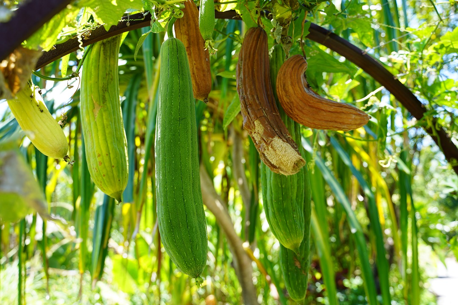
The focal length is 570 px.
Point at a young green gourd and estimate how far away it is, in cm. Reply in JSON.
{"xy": [179, 164], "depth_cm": 81.6}
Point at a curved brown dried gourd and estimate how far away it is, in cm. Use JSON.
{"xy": [263, 107], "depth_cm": 89.1}
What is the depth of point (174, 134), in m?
0.829
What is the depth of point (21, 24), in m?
0.564
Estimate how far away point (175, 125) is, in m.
0.832
